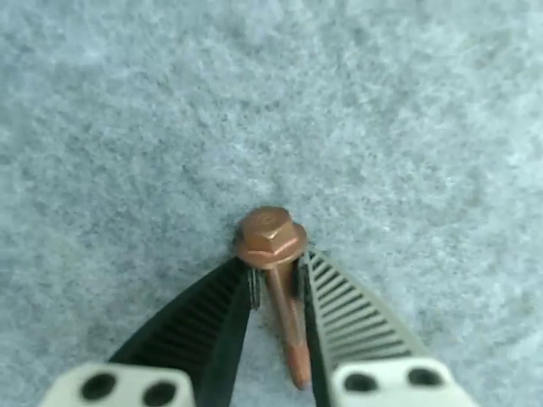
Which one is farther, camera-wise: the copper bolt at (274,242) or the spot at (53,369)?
I think the spot at (53,369).
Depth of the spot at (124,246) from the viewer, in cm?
Its depth is about 12.2cm.
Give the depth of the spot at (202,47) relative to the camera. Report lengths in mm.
Somewhere near 95mm.
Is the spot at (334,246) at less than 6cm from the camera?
Nope
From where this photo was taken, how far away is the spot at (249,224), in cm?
About 11.2cm.
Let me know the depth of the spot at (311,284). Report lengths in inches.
Roughly 4.1in.
